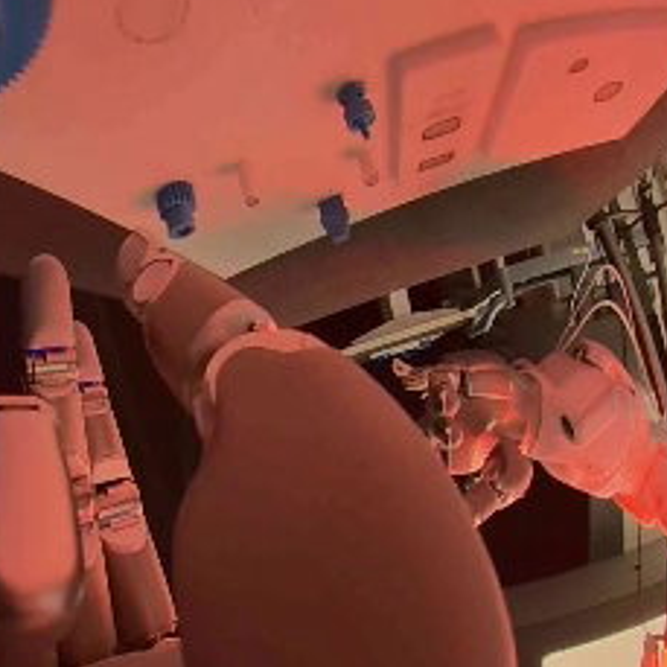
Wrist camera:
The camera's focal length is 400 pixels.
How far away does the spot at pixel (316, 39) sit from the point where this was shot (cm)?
It's roughly 14.7 centimetres from the lens.
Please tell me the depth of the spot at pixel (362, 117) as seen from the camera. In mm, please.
182 millimetres, roughly.
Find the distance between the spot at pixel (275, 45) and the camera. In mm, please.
Somewhere near 141 millimetres.
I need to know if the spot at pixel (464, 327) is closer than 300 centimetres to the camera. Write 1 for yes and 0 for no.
1
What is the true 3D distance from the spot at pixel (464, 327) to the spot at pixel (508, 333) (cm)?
That's roughly 20.3 centimetres.
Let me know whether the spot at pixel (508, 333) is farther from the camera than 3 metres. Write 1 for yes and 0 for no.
0
